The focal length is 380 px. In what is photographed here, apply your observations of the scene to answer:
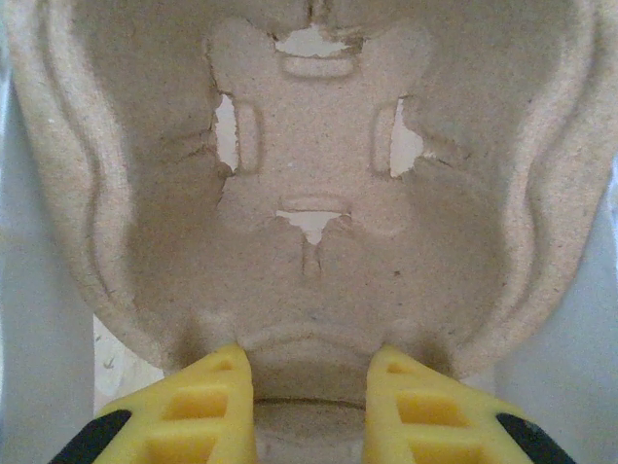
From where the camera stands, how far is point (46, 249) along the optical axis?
0.076 m

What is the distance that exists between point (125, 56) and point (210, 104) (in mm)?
27

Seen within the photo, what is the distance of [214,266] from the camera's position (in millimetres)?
97

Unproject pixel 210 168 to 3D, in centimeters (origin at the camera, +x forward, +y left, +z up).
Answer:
(9.8, 2.5, 1.6)

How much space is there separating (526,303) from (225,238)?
0.239 feet

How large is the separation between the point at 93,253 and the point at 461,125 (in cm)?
8.2

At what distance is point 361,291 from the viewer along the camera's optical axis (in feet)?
0.314

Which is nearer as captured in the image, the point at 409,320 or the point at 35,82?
the point at 35,82

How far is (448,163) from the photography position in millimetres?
91

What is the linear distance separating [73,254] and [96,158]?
20mm

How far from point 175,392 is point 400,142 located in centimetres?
8.1

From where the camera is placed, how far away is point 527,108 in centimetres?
6.9

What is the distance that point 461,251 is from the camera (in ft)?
0.297

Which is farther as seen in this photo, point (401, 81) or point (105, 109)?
point (401, 81)

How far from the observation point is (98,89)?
64mm

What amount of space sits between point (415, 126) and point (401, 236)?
0.029 meters

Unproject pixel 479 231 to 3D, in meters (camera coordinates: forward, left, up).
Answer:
(0.084, -0.037, 0.000)

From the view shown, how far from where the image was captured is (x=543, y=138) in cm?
6.8

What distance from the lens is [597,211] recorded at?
0.071 metres

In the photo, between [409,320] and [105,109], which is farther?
[409,320]

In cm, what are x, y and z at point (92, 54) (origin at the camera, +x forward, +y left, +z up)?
(6.3, 3.6, 3.0)
